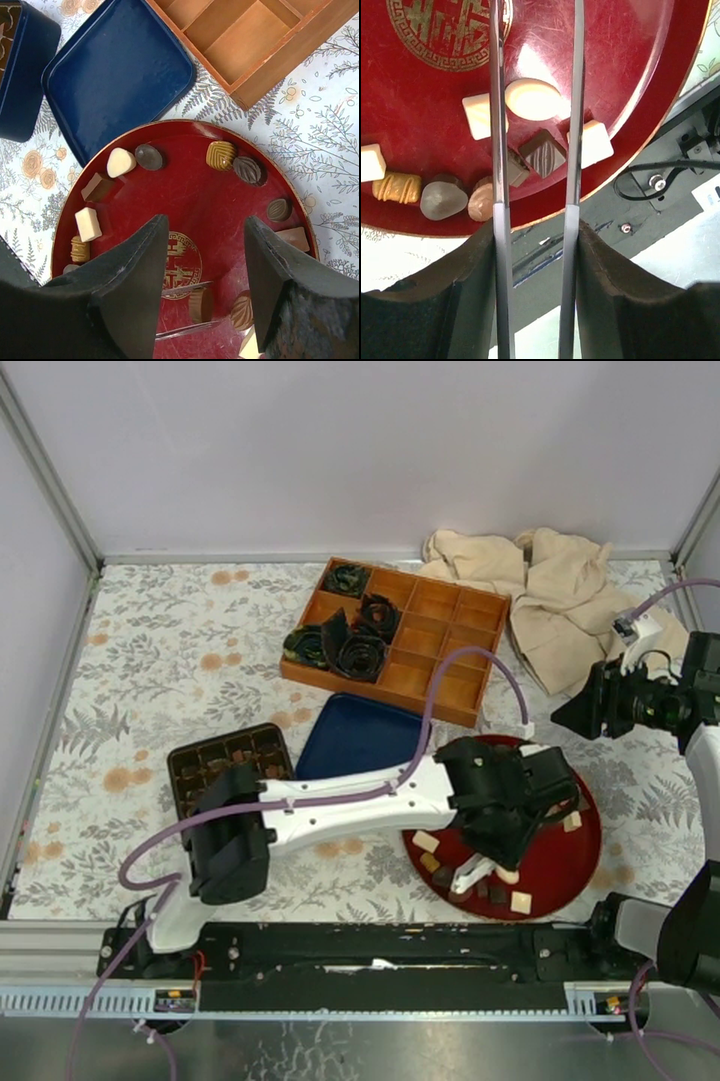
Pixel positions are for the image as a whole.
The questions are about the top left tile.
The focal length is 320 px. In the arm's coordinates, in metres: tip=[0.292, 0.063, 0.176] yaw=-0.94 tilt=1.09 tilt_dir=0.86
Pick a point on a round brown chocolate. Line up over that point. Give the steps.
Round brown chocolate: pixel (201, 303)
Spot straight below the gripper: (279, 229)
Gap right in the picture: about -0.074 m
Gap up in the picture: about -0.070 m
Picture right, in the arm's axes = (cos(yaw), sin(yaw)) = (cos(-0.94), sin(-0.94)) = (0.590, -0.808)
Picture up, in the arm's axes = (-sin(yaw), cos(yaw)) = (0.808, 0.590)
Move = gap right * picture right + gap up * picture up = -0.074 * (0.590, -0.808) + (-0.070) * (0.808, 0.590) = (-0.100, 0.018) m
Target = tip + move = (0.292, 0.063) + (-0.100, 0.018) = (0.192, 0.081) m
Length of the move = sqrt((-0.100)^2 + 0.018^2) = 0.102 m
Lined up before moving (within 0.02 m)? 0.102 >= 0.02, so no
